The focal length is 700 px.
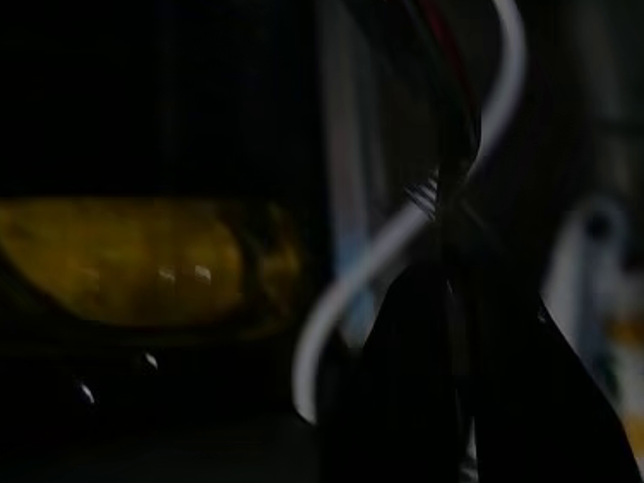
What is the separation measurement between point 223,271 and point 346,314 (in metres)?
0.08

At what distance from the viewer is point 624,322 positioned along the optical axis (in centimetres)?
21.3

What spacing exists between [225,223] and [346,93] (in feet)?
0.34

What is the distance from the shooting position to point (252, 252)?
40.8cm

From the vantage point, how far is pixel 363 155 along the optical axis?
0.39 meters

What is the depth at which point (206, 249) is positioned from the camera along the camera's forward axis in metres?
0.40

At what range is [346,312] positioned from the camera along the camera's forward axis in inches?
14.77

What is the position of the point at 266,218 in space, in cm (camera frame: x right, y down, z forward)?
(-3.2, -1.4, 41.0)

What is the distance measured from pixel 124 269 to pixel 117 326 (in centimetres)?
3.1

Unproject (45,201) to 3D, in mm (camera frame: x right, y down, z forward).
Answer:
(-145, -22, 376)

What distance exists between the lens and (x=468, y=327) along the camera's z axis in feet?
0.27

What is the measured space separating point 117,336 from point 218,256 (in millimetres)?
69

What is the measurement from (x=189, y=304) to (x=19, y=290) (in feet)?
0.29

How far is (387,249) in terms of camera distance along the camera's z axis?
1.241ft

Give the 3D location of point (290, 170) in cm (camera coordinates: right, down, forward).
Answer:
(-1.9, -4.3, 42.2)

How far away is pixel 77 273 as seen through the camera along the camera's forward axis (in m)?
0.38

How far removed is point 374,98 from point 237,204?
100 millimetres

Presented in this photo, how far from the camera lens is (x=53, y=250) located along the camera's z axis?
372 millimetres
